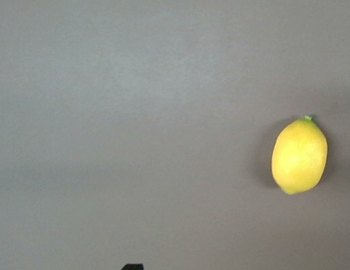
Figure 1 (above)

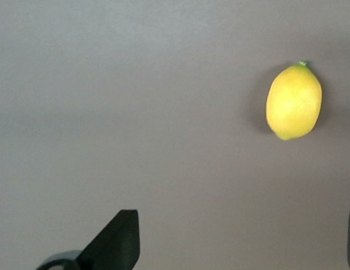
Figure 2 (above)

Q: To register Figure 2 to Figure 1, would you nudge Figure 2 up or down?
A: Down
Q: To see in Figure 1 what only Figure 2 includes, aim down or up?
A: Down
